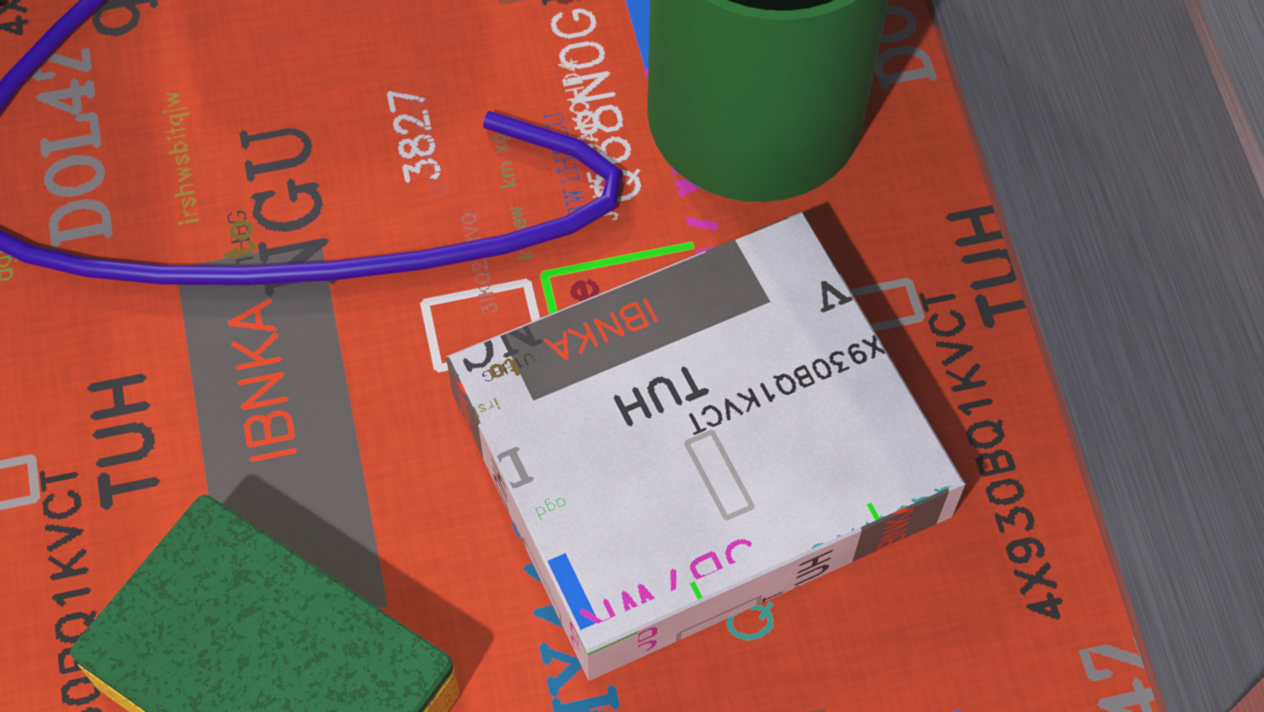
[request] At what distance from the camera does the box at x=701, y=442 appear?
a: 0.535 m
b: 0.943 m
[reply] a
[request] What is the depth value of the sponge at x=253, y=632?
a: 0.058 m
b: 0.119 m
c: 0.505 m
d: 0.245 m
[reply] c
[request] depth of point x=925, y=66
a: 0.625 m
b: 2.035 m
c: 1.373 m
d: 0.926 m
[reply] a
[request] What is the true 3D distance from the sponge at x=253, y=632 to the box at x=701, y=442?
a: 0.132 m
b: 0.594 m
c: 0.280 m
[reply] a
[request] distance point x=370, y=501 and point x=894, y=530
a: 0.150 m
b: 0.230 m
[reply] a
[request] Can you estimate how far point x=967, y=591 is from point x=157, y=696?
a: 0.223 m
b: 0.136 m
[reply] a
